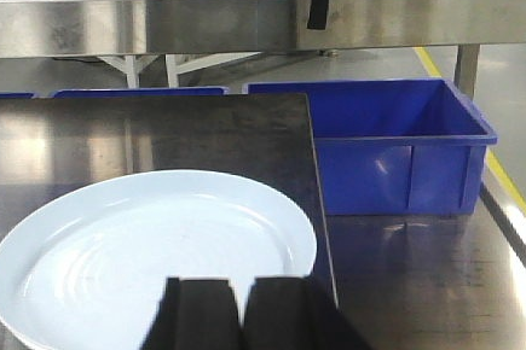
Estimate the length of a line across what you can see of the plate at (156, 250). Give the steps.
True span ≈ 18.0 cm
Edge pixels: (9, 328), (273, 189)
Span in pixels = √((273 - 9)² + (328 - 189)²) = 298 px
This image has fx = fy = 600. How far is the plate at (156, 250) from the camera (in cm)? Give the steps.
Distance = focal length · true span / span in pixels = 600 · 18.0 / 298 = 36.2 cm
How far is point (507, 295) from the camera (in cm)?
92.5
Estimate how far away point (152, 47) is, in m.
0.62
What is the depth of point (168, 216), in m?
0.41
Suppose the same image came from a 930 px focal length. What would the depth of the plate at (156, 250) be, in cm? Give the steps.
Distance = focal length · true span / span in pixels = 930 · 18.0 / 298 = 56.2 cm
